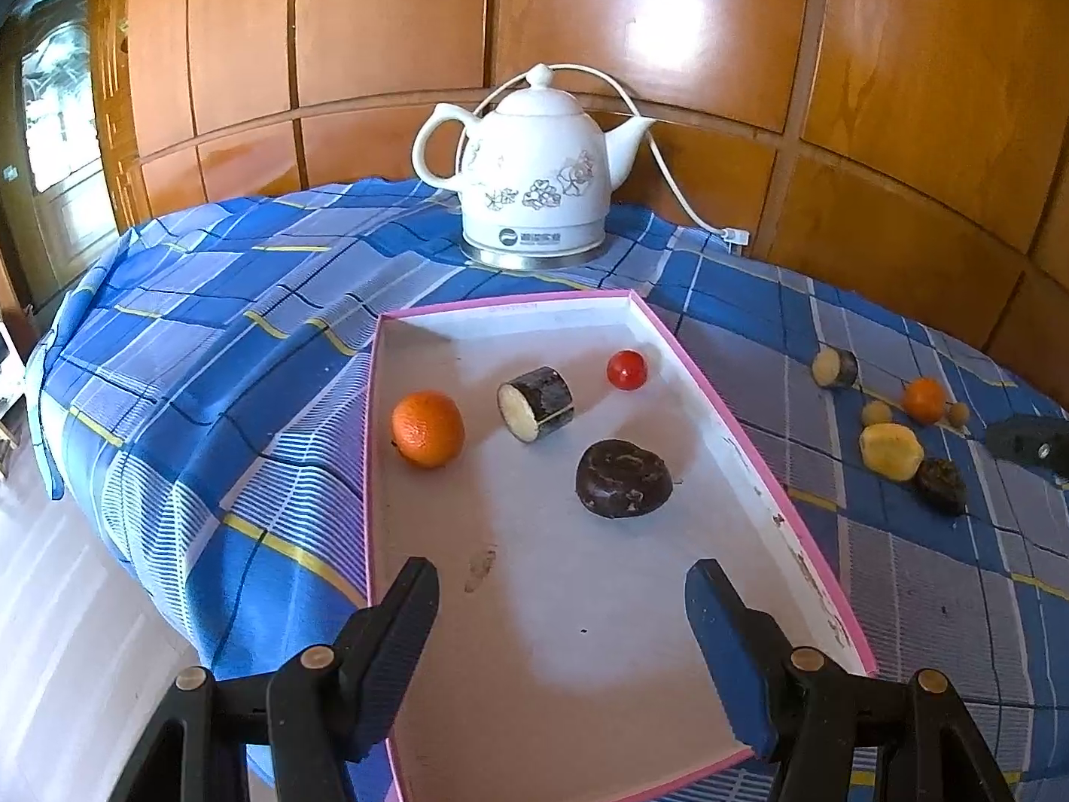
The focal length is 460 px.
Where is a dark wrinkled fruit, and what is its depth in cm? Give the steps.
Location: (624, 480)
Opposite edges: (576, 478), (671, 478)
Size in pixels = 671 - 576 = 95 px
True size ≈ 4.5 cm
Distance = focal length * true size / size in pixels = 460 * 4.5 / 95 = 21.8 cm
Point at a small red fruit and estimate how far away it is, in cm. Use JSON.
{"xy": [628, 367], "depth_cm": 28.3}
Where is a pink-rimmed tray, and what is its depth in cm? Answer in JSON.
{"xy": [561, 696], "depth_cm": 16.4}
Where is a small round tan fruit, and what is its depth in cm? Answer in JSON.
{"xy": [875, 411], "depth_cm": 29.3}
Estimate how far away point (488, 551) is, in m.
0.209
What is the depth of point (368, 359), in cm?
30.1
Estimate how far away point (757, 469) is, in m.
0.222
